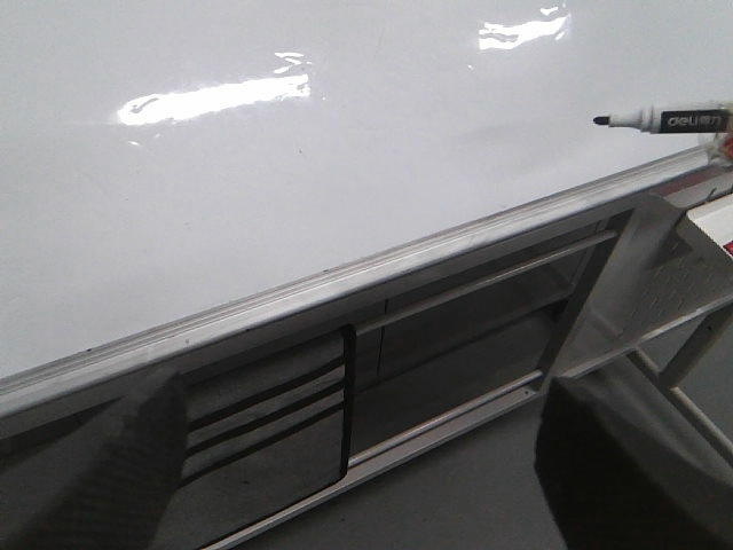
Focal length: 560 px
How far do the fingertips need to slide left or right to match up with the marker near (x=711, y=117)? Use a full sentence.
Measured left/right from the fingertips, the marker near (x=711, y=117) sits 16.4 centimetres to the right.
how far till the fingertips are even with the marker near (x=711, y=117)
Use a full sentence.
The along-axis distance from the fingertips to the marker near (x=711, y=117) works out to 17.2 centimetres.
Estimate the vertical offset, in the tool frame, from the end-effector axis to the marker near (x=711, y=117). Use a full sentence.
The up/down move of the end effector in its own frame that lines it up with the marker near (x=711, y=117) is 3.7 centimetres up.
